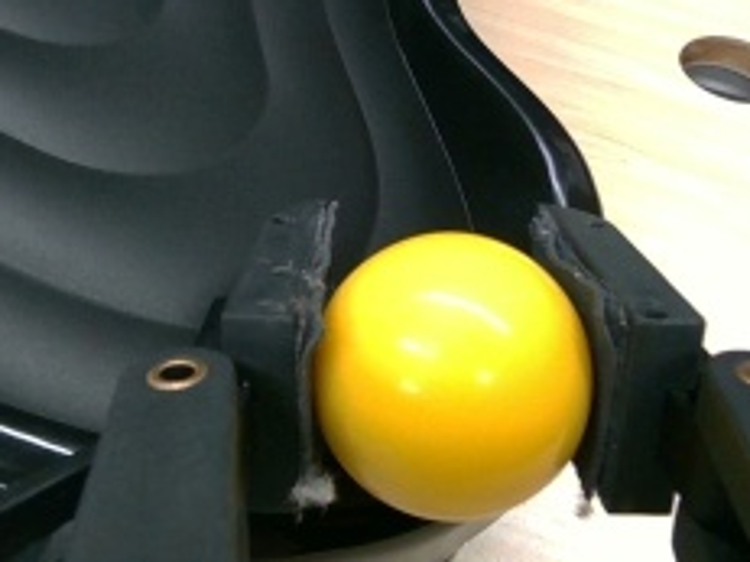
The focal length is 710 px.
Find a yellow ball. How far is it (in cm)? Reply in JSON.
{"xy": [452, 355], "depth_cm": 7.6}
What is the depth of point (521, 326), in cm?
7.8
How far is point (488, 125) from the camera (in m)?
0.135
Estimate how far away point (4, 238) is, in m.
0.096
